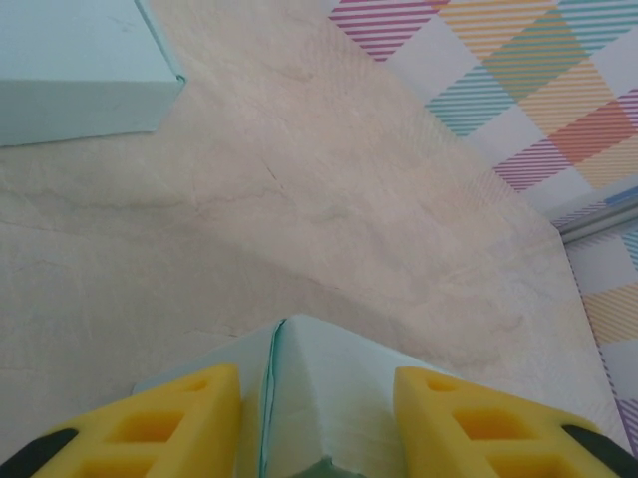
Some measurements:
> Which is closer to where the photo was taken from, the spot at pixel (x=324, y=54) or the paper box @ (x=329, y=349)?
the paper box @ (x=329, y=349)
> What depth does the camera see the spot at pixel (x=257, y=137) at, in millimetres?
about 272 mm
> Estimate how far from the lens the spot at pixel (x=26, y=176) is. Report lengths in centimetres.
about 16.5 cm
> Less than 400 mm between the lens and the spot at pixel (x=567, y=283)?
no
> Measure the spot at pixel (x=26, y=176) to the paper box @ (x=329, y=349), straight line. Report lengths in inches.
about 6.0 in
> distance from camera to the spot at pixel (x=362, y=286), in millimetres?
about 282 mm
